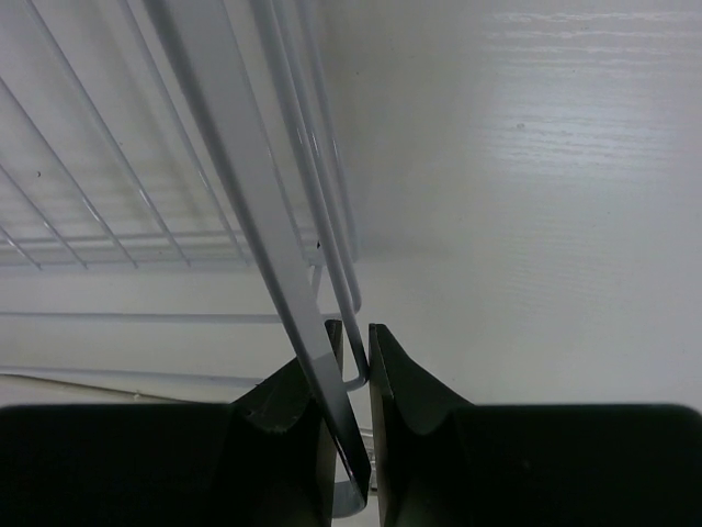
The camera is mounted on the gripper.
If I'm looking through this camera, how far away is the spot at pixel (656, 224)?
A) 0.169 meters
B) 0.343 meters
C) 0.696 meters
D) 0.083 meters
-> A
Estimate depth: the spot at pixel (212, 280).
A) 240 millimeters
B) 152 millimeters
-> A
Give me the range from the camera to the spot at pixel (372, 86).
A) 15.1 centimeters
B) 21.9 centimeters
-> A
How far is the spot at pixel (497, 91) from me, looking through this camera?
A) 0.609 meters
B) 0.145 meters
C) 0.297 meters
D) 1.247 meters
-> B
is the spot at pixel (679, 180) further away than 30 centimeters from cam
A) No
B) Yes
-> A
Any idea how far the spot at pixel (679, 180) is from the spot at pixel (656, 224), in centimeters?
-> 2.0 centimeters.
